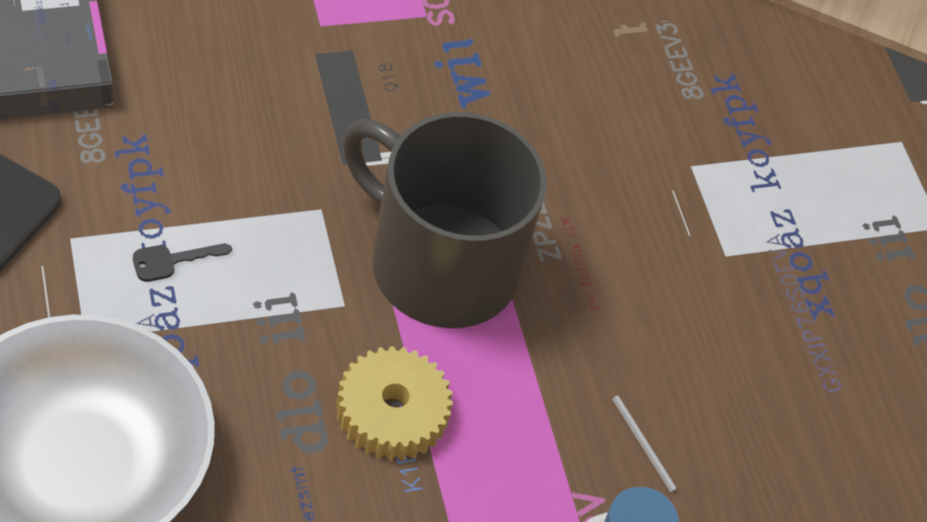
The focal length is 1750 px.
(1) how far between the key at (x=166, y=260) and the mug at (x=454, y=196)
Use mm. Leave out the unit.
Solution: 164
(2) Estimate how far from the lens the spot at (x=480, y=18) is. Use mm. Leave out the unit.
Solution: 1083
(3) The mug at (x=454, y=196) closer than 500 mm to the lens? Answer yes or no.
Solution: no
